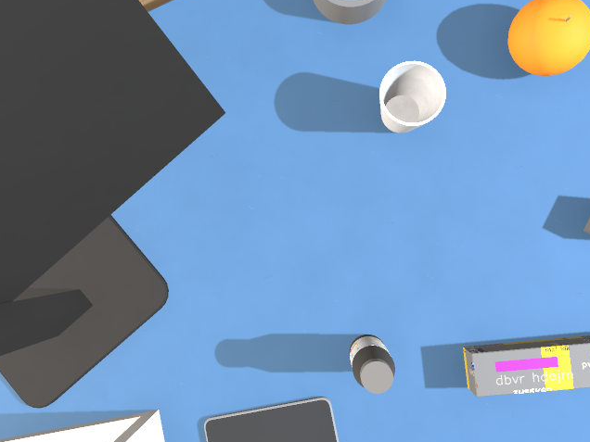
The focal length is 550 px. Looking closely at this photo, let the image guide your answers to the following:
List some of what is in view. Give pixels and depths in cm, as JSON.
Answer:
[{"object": "box", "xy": [557, 364], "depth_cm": 57.8}, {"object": "cup", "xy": [411, 95], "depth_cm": 62.8}, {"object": "monitor", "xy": [16, 180], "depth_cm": 32.8}, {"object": "bottle", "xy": [372, 363], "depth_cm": 51.3}]

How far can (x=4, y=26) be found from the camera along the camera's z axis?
22.0 cm

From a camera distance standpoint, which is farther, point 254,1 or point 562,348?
point 254,1

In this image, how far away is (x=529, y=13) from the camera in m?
0.570

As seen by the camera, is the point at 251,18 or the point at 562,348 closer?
the point at 562,348

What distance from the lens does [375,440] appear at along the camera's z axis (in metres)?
0.624

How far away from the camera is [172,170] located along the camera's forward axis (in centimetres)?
65.0

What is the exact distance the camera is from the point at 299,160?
64.2cm

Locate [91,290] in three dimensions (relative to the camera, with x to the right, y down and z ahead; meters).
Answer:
(-0.238, 0.081, 0.640)

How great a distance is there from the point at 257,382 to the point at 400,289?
0.644 ft

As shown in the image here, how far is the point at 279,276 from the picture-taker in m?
0.638

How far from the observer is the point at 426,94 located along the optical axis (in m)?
0.597

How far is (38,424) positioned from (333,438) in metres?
0.349

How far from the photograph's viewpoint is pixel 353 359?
0.555m

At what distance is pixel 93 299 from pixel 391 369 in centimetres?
35.0

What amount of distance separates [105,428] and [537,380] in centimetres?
47.9

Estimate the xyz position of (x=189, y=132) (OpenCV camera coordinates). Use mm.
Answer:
(-92, -77, 477)
